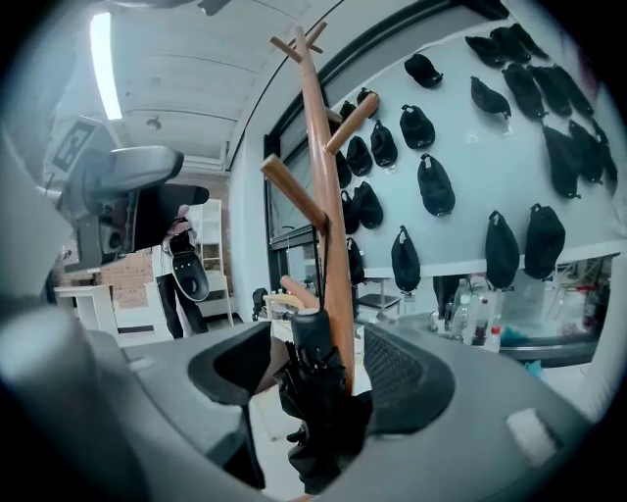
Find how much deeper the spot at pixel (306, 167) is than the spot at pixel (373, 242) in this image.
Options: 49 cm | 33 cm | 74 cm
33 cm
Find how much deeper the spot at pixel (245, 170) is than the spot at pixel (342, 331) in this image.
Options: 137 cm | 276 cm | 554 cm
137 cm
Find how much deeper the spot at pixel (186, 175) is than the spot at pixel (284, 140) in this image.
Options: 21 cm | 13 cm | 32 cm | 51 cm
32 cm
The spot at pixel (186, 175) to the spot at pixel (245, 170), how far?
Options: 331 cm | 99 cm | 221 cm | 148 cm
148 cm
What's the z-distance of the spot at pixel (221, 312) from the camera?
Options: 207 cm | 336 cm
207 cm
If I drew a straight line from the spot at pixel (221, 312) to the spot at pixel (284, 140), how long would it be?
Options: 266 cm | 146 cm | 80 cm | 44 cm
266 cm
